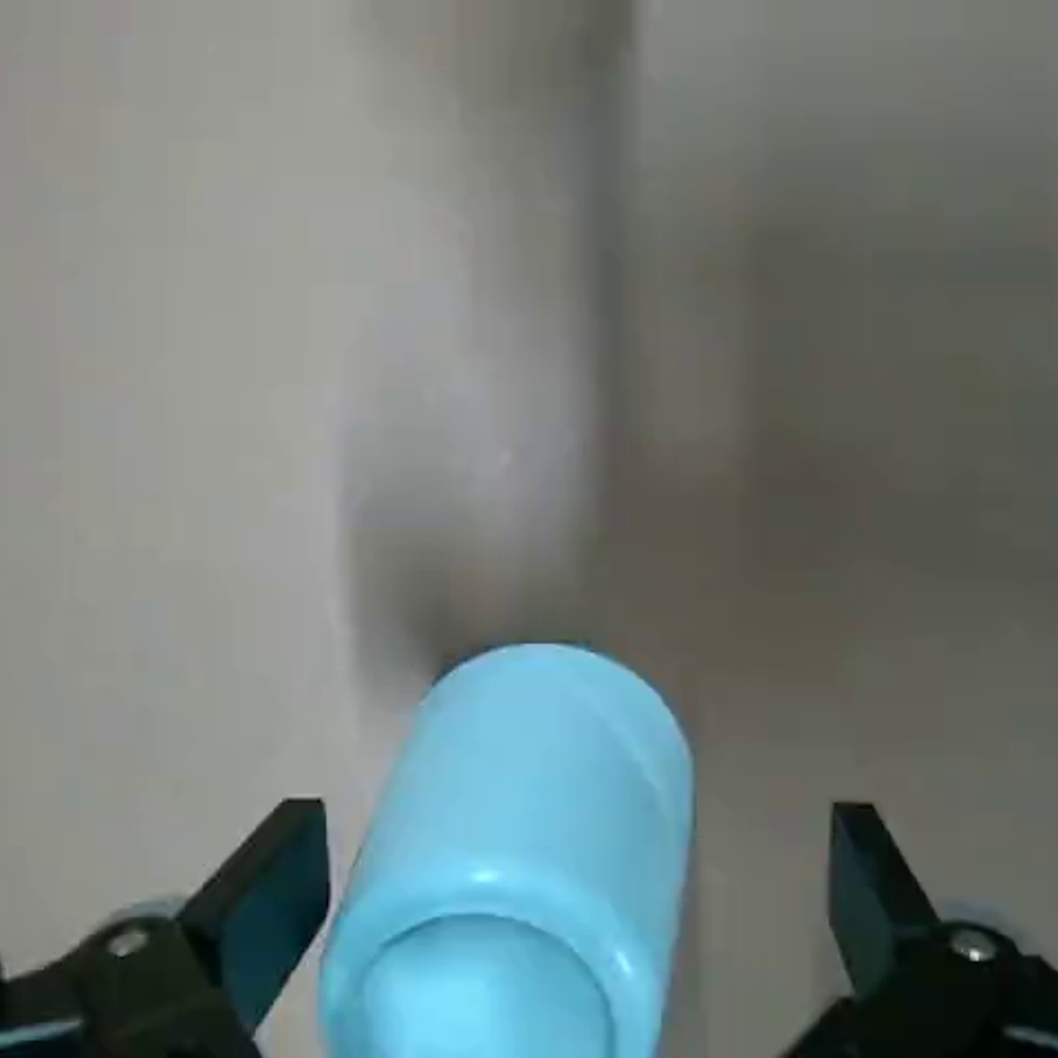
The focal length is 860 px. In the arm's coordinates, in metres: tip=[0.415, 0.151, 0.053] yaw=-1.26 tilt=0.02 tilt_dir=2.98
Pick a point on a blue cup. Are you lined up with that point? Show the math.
Blue cup: at (512, 867)
Spot straight below the gripper: (584, 818)
Gap right in the picture: about -0.008 m
Gap up in the picture: about 0.007 m, after correcting for the viewing angle (in raw pixels, the point is below the landing spot)
Picture right, in the arm's axes = (cos(yaw), sin(yaw)) = (cos(-1.26), sin(-1.26)) = (0.306, -0.952)
Picture up, in the arm's axes = (-sin(yaw), cos(yaw)) = (0.952, 0.306)
Move = gap right * picture right + gap up * picture up = -0.008 * (0.306, -0.952) + 0.007 * (0.952, 0.306) = (0.004, 0.010) m
Target = tip + move = (0.415, 0.151) + (0.004, 0.010) = (0.419, 0.161) m
Length of the move = sqrt(0.004^2 + 0.010^2) = 0.011 m
Lined up (within 0.02 m)? 0.011 < 0.02, so yes
